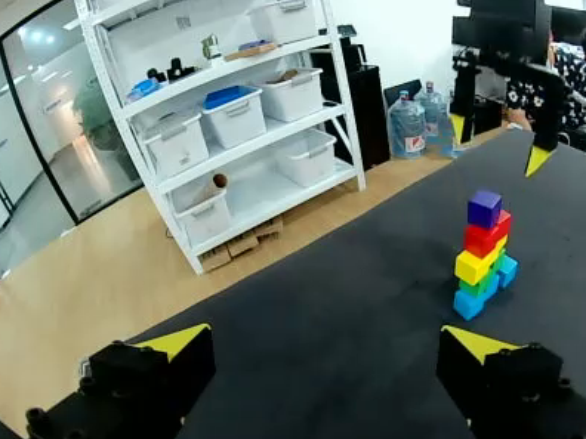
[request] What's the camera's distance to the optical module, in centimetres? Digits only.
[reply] can't see any optical module
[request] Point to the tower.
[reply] 483,256
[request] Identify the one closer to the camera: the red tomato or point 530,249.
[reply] no red tomato in view
